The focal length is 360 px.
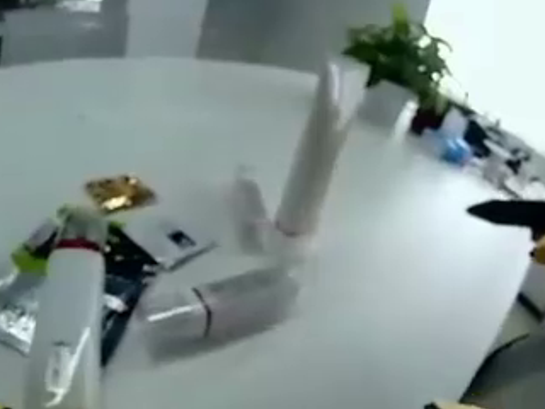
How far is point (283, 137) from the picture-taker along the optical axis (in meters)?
0.641

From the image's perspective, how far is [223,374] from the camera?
0.215 m

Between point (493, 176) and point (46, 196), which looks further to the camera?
point (493, 176)

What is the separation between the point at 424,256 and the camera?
1.393ft

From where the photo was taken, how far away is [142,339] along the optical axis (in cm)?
21.7

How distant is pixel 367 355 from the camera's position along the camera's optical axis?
0.263m

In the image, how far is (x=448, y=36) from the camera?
206.5 cm

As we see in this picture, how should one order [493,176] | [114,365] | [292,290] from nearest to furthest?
[114,365], [292,290], [493,176]

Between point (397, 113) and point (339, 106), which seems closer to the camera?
point (339, 106)

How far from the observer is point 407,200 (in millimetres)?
567

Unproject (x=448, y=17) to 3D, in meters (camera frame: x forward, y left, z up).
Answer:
(2.022, -1.244, 1.288)

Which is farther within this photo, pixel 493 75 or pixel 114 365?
pixel 493 75

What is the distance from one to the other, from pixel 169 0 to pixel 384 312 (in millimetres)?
2835

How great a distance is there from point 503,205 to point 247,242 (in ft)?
0.819

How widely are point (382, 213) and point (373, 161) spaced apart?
0.217 metres

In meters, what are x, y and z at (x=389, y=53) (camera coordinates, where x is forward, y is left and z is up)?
(0.986, -0.362, 0.455)

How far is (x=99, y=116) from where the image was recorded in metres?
0.530

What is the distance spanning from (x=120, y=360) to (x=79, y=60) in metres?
1.000

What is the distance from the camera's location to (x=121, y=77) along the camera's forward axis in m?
0.776

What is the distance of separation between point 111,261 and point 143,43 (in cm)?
271.3

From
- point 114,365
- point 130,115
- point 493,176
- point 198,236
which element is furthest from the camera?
point 493,176

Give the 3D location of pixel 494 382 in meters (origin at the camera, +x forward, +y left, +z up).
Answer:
(0.272, -0.226, -0.157)

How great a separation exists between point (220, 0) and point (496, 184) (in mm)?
3104
